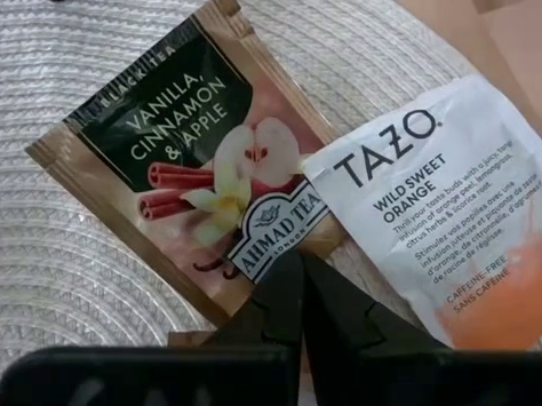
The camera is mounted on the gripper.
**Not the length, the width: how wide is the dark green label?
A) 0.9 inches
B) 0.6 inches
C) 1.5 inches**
C

